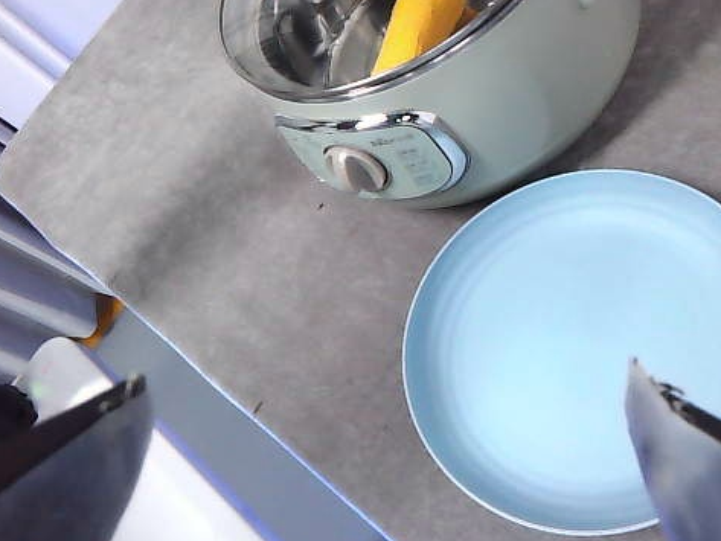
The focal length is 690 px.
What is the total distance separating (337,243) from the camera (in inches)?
19.81

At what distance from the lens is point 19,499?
0.092 m

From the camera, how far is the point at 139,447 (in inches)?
4.88

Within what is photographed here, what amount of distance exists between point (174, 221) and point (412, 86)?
1.074ft

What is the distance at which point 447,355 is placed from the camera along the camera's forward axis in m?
0.409

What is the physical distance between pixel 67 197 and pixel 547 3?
54.2 centimetres

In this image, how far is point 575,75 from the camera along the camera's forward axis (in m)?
0.374

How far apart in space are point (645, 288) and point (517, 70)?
0.447ft

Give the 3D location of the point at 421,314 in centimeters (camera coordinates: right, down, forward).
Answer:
(3.7, 2.7, 41.6)

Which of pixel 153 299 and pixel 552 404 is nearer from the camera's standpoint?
pixel 552 404

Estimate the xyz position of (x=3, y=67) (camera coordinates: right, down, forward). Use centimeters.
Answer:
(-69.5, -39.7, 138.1)

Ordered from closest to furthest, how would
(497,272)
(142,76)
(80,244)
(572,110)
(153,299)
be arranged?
(572,110) → (497,272) → (153,299) → (80,244) → (142,76)

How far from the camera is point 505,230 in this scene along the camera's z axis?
417mm

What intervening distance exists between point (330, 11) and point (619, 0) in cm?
21.0

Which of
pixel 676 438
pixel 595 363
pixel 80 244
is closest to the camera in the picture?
pixel 676 438

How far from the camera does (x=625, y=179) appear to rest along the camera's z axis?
382 mm

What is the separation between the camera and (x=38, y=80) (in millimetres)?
1429

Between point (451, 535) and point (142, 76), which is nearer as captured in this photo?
point (451, 535)

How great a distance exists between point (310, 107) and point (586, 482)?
243mm

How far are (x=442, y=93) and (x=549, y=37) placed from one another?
62mm

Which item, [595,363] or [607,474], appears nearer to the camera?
[607,474]

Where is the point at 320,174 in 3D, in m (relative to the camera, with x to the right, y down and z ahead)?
(-0.025, -0.060, 0.427)

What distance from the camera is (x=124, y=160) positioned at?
690 mm
